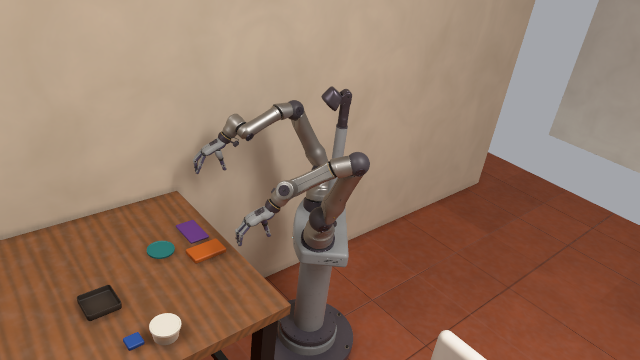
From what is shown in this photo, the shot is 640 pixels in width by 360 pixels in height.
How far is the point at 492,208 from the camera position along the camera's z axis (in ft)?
14.38

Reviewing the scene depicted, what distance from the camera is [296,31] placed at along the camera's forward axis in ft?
8.34

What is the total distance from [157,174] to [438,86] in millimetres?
2126

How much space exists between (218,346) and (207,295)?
0.757 feet

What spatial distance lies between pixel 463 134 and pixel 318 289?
217.8cm

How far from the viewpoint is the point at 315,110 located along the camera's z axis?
2.89 m

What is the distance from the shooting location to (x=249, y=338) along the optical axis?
2840 millimetres

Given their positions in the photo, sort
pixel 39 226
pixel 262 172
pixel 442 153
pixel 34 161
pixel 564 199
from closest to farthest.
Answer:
1. pixel 34 161
2. pixel 39 226
3. pixel 262 172
4. pixel 442 153
5. pixel 564 199

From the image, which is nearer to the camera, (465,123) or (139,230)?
(139,230)

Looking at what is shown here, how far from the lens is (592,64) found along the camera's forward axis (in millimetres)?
5451

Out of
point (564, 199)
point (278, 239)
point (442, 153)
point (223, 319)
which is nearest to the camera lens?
point (223, 319)

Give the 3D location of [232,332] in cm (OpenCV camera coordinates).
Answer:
(-30.9, 53.9, 176.4)

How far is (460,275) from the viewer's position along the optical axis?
11.602ft

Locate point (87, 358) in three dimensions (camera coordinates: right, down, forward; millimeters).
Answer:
(-748, 574, 1606)

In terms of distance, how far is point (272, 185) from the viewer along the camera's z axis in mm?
2940

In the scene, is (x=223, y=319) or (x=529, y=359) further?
(x=529, y=359)

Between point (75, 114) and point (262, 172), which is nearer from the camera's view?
point (75, 114)

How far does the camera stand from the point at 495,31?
12.310 feet

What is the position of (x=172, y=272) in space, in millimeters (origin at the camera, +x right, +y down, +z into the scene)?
(-589, 369, 1993)

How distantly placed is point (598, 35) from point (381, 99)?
3.47 meters

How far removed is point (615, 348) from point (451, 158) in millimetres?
1804

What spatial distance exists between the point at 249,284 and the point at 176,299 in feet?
0.93

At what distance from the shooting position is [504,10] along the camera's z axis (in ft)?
12.14
